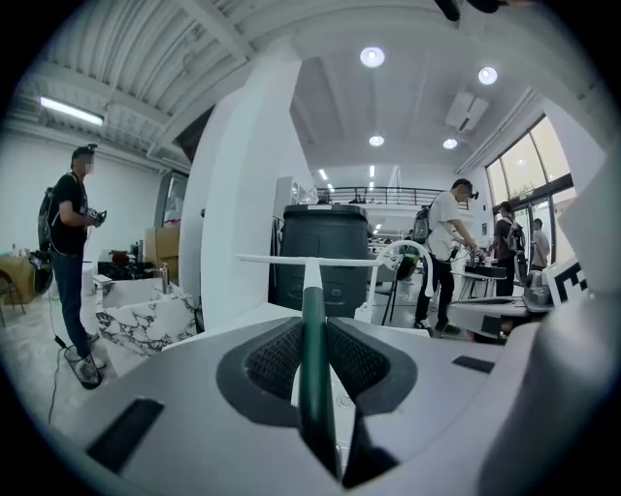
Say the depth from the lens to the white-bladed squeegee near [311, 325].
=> about 106 mm
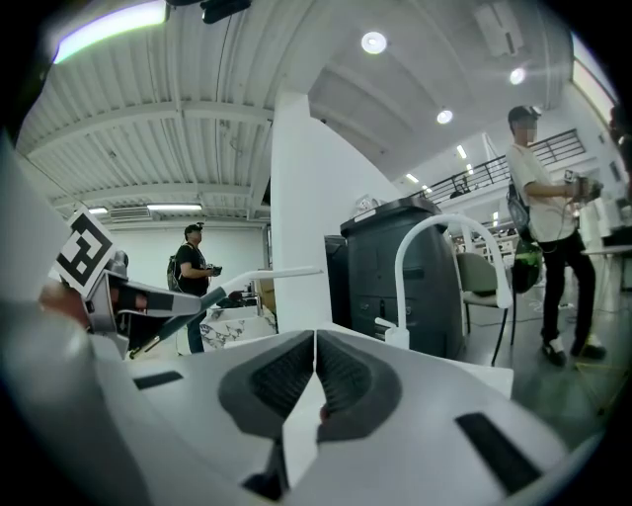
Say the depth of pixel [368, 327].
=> about 719 mm
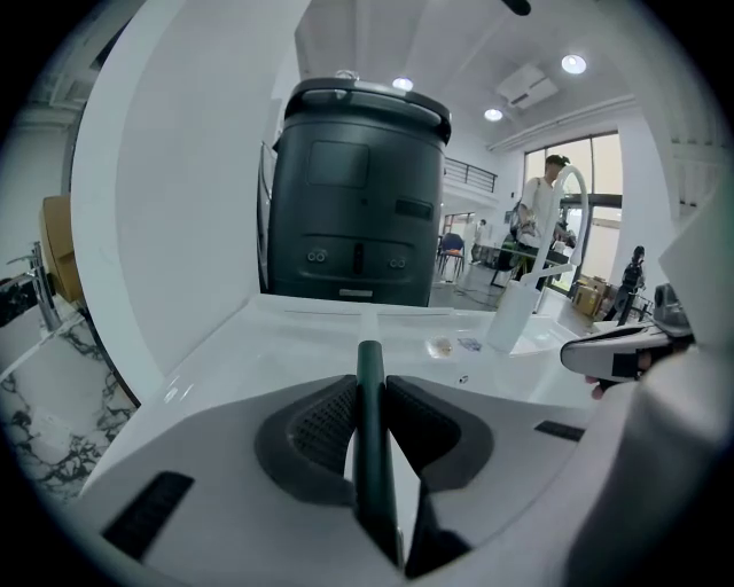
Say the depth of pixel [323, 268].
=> about 473 mm
